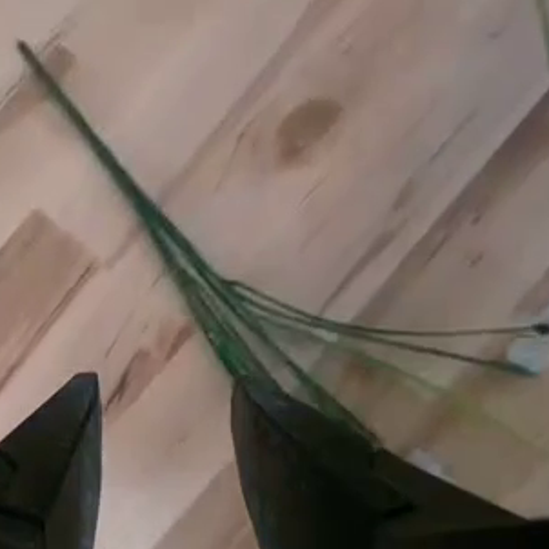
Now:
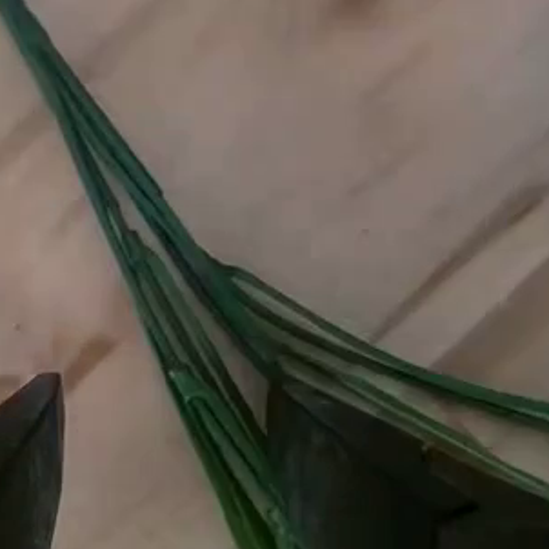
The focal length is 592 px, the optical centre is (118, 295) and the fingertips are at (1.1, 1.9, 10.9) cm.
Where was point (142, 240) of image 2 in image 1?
[189, 275]
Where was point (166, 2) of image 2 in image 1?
[200, 159]
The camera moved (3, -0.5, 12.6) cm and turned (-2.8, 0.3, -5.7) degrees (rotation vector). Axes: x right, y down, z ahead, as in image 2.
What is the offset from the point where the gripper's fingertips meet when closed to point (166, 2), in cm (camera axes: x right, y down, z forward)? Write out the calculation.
In image 1: (200, 159)
Lens distortion: small
Corrected for the turn = (200, 159) rotated by (2.8, -0.3, 5.7) degrees = (213, 137)
Parallax in y = 137 - 2 = 135 px
Pixels from centre = 137 - 295 = -158 px
Depth = (focal length * move down - pixels from centre * move ahead) / parallax = (592 * (-0.5) - (-158) * 12.6) / 135 = (-296 - (-1990.8)) / 135 = 1694.8 / 135 = 12.6 cm
Right of the camera = (x - centre x) * depth / focal length = (166 - 118) * 12.6 / 592 = 1.0 cm
Down from the camera = (y - centre y) * depth / focal length = (2 - 295) * 12.6 / 592 = -6.2 cm
Offset = (right, down, depth) - fingertips = (1.0, -6.2, 12.6) - (1.1, 1.9, 10.9) = (-0.1, -8.1, 1.7) cm
Between the fingers? no
